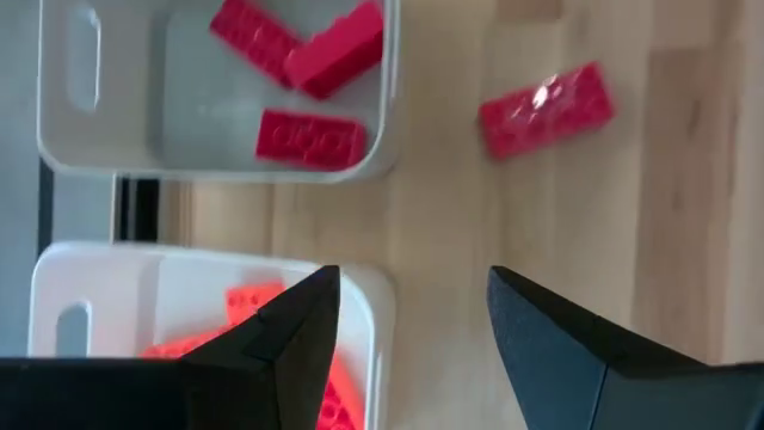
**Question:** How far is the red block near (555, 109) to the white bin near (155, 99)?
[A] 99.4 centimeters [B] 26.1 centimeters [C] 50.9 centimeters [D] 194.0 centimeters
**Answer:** B

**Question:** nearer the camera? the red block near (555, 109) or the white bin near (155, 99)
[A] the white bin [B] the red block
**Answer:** B

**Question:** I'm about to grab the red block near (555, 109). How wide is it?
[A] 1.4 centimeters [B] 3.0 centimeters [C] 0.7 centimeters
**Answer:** B

